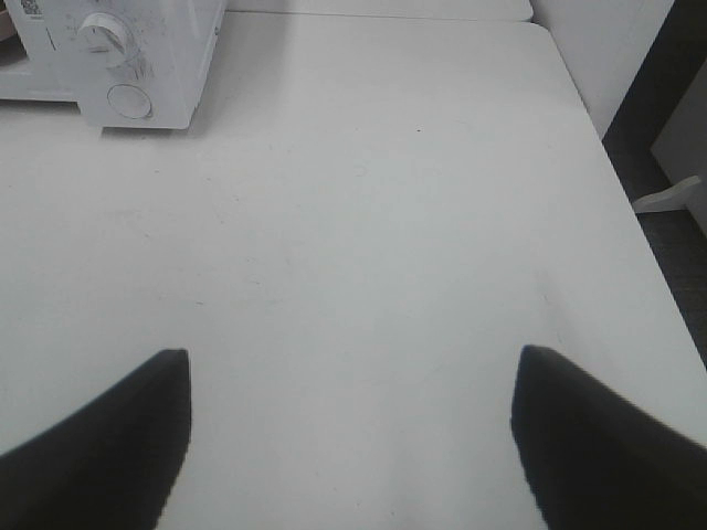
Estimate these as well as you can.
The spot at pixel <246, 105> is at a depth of 0.565 meters.
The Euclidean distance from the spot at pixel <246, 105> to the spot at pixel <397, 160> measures 0.168 meters.
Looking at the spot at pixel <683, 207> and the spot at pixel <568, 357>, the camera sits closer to the spot at pixel <568, 357>.
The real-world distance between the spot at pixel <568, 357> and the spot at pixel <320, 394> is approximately 0.179 meters.
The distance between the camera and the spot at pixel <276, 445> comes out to 0.347 meters.
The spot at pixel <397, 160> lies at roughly 0.523 meters from the camera.
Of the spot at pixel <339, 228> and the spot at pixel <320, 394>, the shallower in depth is the spot at pixel <320, 394>.
